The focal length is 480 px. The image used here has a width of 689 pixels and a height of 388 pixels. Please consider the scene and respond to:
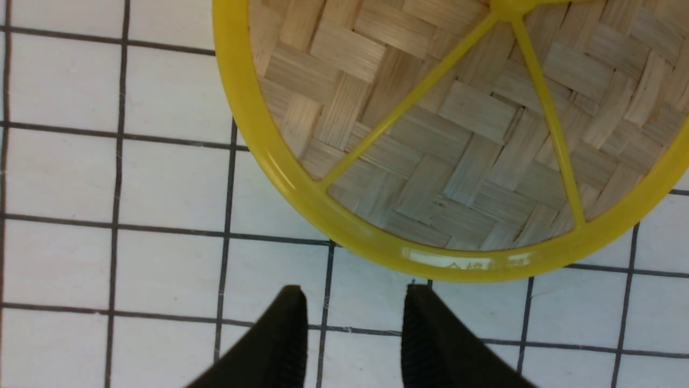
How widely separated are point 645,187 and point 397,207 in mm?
108

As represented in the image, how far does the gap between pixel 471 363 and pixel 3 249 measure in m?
0.213

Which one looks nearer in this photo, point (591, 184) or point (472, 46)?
point (472, 46)

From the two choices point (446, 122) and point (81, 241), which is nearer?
point (446, 122)

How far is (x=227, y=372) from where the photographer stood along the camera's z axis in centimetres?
7.8

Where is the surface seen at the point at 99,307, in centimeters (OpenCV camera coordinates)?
(-10.9, 4.7, 21.6)

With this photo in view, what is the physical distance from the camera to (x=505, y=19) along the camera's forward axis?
0.178 meters

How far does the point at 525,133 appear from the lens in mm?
190

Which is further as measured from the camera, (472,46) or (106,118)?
(106,118)

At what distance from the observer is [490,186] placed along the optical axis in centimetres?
19.6

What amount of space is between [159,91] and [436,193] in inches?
4.91

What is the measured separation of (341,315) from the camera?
0.224 m

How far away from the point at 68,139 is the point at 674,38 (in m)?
0.254

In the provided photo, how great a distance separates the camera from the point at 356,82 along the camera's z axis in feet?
0.613

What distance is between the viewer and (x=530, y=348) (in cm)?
23.2

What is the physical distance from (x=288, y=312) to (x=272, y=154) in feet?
0.354

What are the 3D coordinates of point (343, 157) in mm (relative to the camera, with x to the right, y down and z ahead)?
(-2, -17, 194)

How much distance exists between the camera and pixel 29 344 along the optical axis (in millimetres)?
215

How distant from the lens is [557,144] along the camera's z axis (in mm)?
192

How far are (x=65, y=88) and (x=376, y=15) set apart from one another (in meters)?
0.133

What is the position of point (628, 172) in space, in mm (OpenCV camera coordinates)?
(118, -11, 204)
